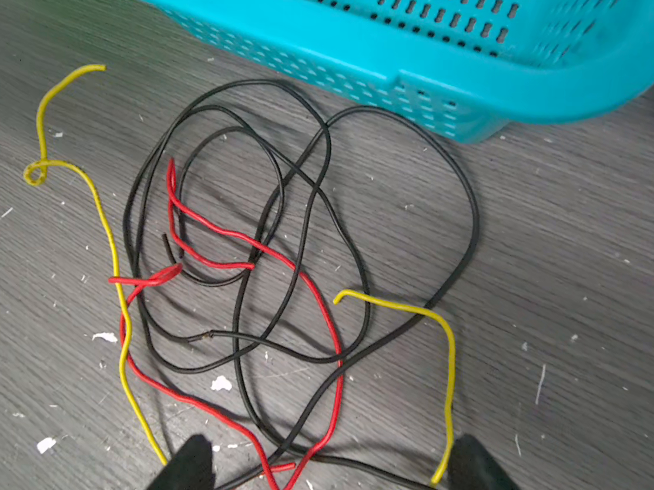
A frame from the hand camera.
**Question:** More than 60 cm between the camera and point (46, 80)?
**Answer:** No.

**Question:** More than 47 cm between the camera and point (188, 316)?
**Answer:** No.

**Question:** More than 50 cm between the camera and point (73, 81)?
**Answer:** No.

